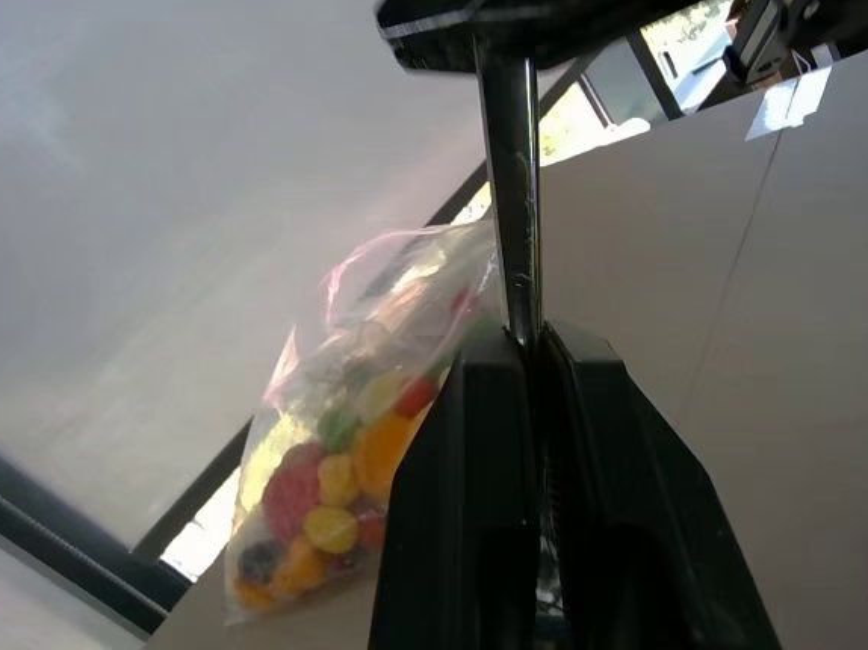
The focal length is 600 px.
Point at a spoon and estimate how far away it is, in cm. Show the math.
Pixel: (508, 180)
Edges: (505, 59), (537, 344)
Apparent span = sqrt((537 - 505)^2 + (344 - 59)^2) = 287 px
Actual span ≈ 4.0 cm
Distance from the camera = focal length * actual span / apparent span = 600 * 4.0 / 287 = 8.4 cm
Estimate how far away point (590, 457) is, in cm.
6.4
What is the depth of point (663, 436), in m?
0.068
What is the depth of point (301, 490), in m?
0.401
